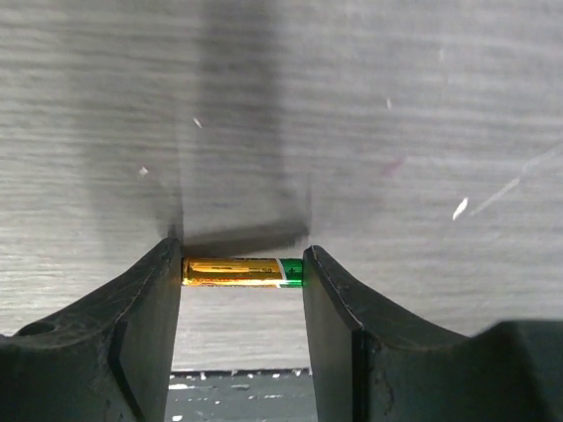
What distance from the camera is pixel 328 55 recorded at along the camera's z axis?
0.12 meters

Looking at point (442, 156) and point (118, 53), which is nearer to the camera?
point (118, 53)

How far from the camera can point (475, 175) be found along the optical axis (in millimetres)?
151

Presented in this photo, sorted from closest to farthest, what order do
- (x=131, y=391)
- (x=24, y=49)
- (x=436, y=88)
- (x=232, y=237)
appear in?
1. (x=131, y=391)
2. (x=24, y=49)
3. (x=436, y=88)
4. (x=232, y=237)

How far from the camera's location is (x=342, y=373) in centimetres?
8.5

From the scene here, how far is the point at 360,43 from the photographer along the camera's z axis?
0.383 ft

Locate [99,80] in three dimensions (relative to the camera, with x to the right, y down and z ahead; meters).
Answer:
(-0.049, -0.035, 0.111)

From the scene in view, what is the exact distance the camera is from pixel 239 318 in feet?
0.58

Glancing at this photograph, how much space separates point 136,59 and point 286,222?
72 millimetres

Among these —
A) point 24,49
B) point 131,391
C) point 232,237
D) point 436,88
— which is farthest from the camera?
point 232,237

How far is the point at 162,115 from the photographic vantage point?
0.393 ft

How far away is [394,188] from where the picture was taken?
149 mm

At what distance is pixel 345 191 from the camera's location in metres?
0.15

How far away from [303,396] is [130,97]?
0.17m

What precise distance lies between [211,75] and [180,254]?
62 millimetres

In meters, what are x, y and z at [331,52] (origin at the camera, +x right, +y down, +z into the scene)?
(0.013, -0.043, 0.117)

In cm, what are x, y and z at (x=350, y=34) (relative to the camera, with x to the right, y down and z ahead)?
(1.8, -4.7, 11.5)

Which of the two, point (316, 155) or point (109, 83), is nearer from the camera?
point (109, 83)

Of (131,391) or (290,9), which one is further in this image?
(290,9)

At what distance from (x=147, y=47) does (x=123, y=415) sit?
0.281ft

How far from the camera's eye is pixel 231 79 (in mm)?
117

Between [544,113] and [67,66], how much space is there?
0.14m

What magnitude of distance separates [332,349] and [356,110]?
7.0 centimetres
